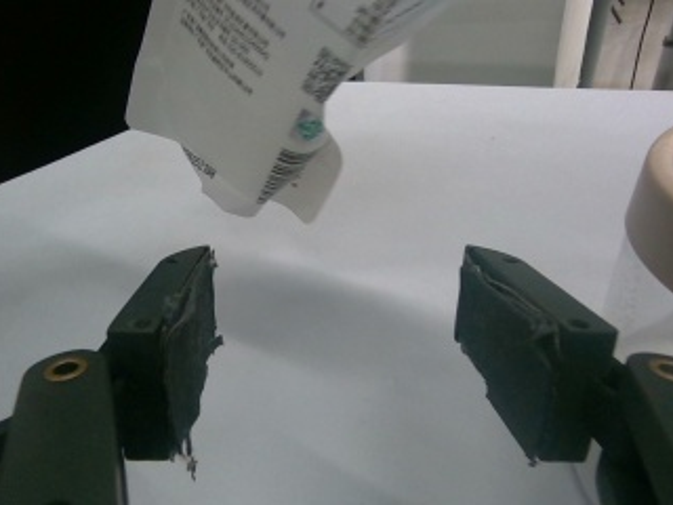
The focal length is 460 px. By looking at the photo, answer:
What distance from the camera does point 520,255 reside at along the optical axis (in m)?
0.227

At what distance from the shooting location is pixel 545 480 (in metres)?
0.138

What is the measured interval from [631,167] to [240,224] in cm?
23.9

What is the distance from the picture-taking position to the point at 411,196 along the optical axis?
28.6 centimetres

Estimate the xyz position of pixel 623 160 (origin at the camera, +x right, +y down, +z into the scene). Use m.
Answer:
(0.176, -0.057, 0.297)

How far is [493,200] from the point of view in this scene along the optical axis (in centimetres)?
27.2

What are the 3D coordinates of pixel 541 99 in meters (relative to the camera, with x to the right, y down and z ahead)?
(0.173, -0.129, 0.402)

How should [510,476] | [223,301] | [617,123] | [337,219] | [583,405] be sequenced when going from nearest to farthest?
[583,405], [510,476], [223,301], [337,219], [617,123]

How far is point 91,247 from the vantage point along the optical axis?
10.69 inches

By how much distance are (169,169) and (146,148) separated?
2.50 inches

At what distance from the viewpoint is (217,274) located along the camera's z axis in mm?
236

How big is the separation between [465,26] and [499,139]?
4.689 feet

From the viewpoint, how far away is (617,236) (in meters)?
0.232

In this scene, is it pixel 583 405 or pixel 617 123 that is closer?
pixel 583 405

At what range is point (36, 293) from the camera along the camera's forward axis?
23.7 cm

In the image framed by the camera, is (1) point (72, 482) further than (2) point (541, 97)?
No

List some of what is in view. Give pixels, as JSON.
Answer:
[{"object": "pouch", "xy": [274, 95]}]

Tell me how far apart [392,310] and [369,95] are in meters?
0.313
